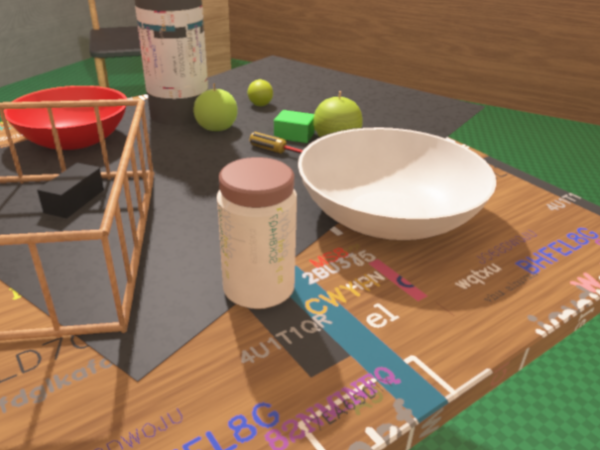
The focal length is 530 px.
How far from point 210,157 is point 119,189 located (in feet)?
0.883

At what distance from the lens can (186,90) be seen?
29.08 inches

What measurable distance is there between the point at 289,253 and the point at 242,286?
46mm

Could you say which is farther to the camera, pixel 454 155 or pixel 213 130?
pixel 213 130

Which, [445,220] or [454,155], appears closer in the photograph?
[445,220]

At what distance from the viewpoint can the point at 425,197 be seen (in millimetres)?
596

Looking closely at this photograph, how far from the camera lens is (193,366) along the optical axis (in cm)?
39.4

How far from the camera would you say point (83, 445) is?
33.7 cm

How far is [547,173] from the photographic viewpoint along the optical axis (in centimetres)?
237.6

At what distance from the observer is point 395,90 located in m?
0.909

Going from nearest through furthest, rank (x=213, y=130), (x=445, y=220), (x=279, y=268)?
(x=279, y=268), (x=445, y=220), (x=213, y=130)

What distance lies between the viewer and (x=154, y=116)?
76.6 centimetres

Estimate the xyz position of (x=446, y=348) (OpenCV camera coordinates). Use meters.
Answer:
(0.114, 0.096, 0.416)

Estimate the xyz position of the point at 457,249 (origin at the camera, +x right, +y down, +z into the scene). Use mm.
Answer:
(155, 24, 527)

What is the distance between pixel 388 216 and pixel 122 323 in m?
0.236

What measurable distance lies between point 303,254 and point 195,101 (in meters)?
0.325

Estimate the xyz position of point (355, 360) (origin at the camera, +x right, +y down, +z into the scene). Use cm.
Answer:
(4.2, 10.2, 40.3)

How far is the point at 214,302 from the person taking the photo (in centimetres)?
45.0

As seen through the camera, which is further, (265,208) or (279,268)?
(279,268)

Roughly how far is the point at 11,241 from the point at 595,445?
133.8 cm

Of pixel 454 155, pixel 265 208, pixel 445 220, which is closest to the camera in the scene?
pixel 265 208

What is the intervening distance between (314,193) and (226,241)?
124 mm

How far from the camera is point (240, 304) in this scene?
439 mm
